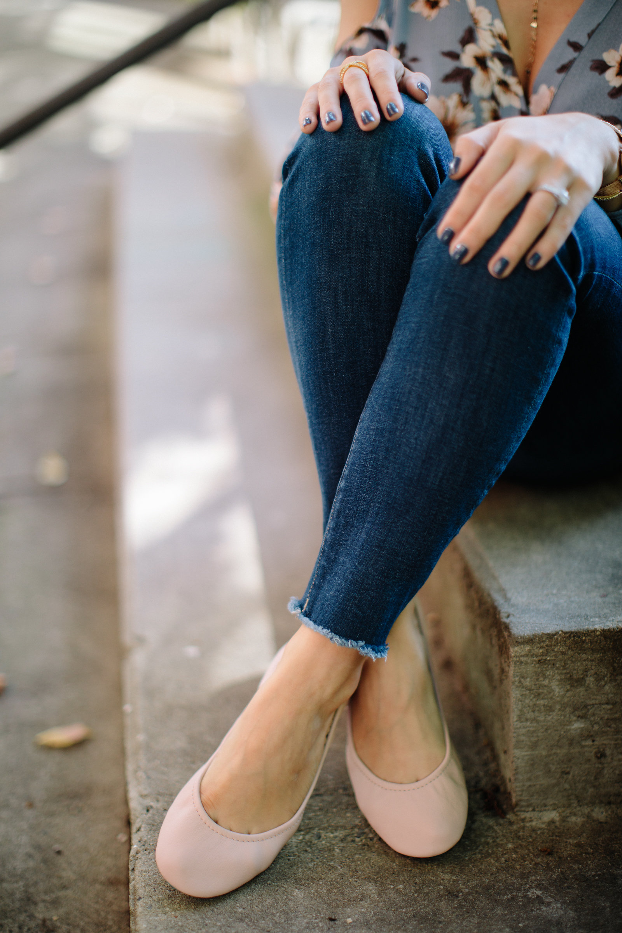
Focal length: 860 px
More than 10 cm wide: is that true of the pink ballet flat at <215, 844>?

No

